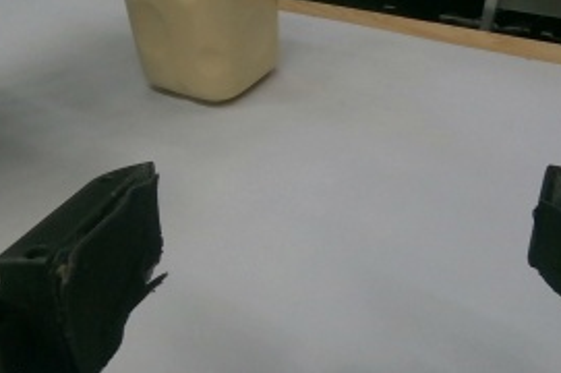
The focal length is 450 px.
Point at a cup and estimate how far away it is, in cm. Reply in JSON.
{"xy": [201, 3], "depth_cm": 26.3}
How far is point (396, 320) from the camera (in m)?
0.176
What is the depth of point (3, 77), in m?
0.353
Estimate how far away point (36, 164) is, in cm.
26.2
